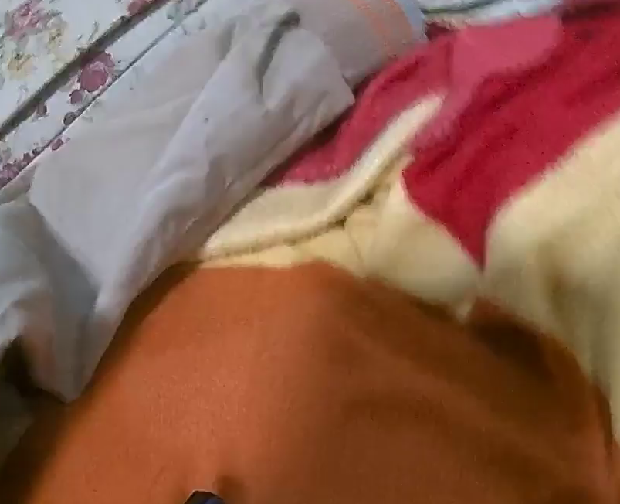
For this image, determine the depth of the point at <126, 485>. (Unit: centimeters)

10.8

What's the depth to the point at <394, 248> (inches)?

4.6

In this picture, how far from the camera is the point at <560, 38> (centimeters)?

9.3

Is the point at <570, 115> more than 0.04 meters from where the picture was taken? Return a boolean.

true

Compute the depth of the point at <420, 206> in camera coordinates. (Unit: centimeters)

11.1

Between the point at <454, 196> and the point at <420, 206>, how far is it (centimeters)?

0.9

